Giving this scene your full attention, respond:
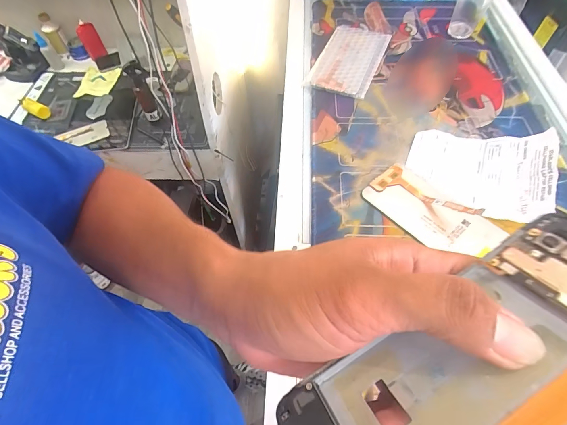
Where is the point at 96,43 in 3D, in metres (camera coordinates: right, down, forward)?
(-0.606, -0.548, 1.011)

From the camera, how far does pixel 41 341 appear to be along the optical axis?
145 millimetres

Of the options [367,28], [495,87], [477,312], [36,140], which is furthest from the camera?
[367,28]

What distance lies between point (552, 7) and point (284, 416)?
1.141 meters

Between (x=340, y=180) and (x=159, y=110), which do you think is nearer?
(x=340, y=180)

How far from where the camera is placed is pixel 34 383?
137 millimetres

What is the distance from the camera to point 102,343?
175mm

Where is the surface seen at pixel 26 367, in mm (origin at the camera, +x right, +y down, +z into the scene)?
(-112, 67, 136)

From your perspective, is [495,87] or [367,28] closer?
[495,87]

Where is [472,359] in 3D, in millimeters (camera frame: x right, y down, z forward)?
(71, 55, 117)

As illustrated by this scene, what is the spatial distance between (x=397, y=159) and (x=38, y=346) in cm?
36.6

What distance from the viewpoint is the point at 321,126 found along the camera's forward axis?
41.3 cm

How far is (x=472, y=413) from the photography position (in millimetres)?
107

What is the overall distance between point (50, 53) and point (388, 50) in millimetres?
1062

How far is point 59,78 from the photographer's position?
97.2 cm

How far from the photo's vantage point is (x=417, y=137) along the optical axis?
0.396 meters

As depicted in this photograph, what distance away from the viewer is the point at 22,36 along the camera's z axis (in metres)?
0.936

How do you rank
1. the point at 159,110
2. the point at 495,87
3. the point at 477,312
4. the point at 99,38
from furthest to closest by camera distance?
the point at 99,38
the point at 159,110
the point at 495,87
the point at 477,312

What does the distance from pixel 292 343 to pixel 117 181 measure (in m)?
0.232

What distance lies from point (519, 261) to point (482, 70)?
46.3 cm

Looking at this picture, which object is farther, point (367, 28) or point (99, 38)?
point (99, 38)

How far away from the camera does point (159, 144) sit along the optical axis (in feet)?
2.607

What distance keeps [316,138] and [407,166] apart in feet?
0.381
